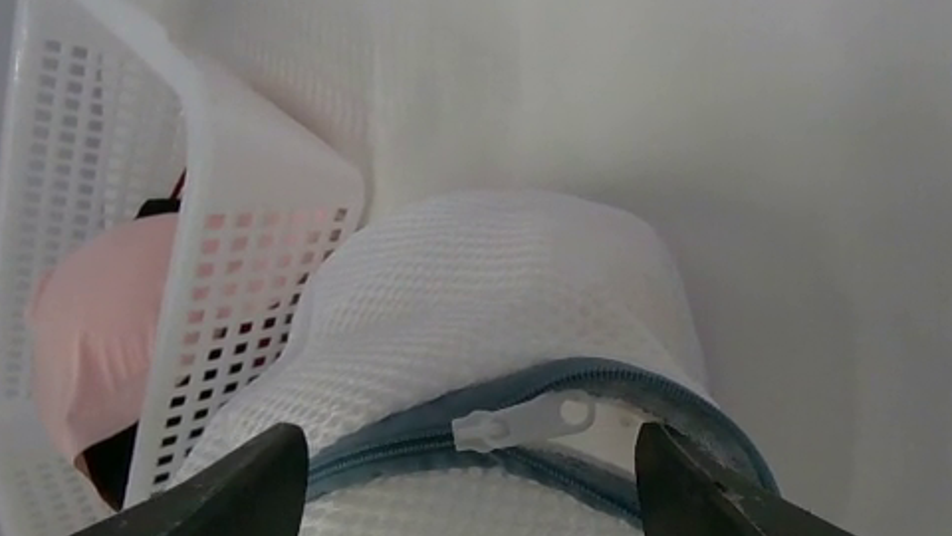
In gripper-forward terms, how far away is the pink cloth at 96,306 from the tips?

0.178 m.

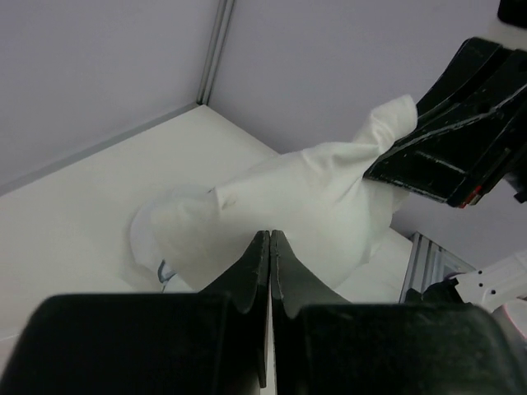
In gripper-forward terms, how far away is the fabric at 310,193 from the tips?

0.028 m.

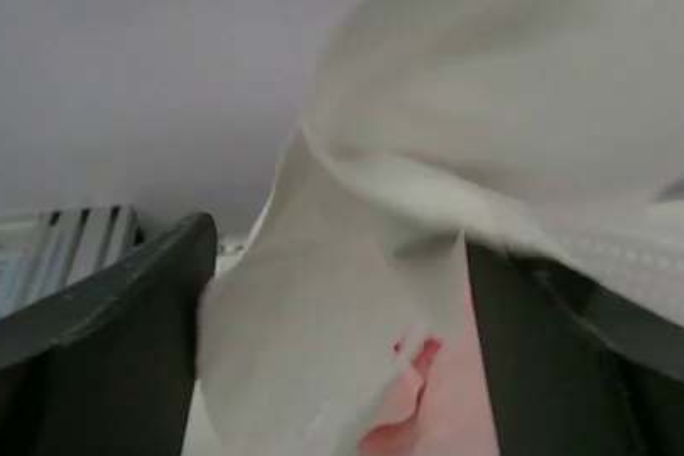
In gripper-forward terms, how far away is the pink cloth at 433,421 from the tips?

0.042 m.

